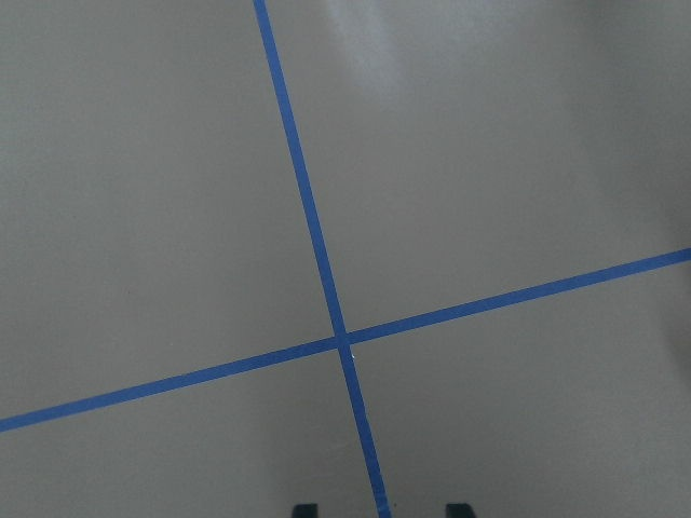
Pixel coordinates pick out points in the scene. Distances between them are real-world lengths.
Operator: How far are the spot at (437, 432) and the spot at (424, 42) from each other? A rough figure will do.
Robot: 34 cm.
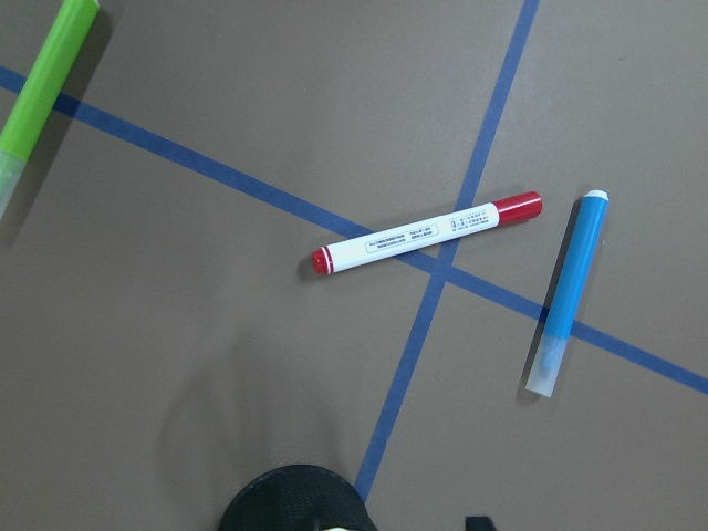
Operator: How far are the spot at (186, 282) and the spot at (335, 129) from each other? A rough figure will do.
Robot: 12 cm.
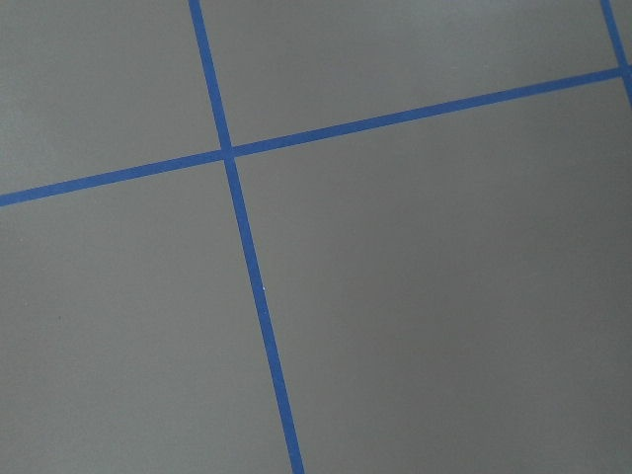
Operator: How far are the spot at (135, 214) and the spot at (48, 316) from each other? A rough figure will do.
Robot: 12 cm.
